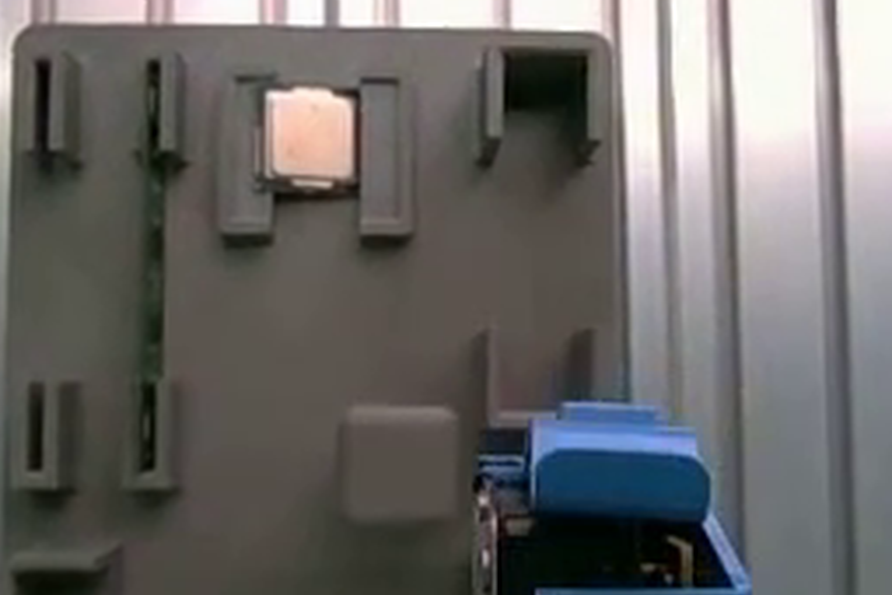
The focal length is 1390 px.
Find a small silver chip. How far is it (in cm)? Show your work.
Position in the image: (309, 145)
Endpoints: (309, 89), (309, 190)
Apparent size = 190 - 89 = 101 px
Real size ≈ 3.4 cm
Distance = focal length · real size / apparent size = 1390 · 3.4 / 101 = 46.8 cm
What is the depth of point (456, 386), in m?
0.475
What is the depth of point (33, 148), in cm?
44.7
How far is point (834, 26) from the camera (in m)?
0.503
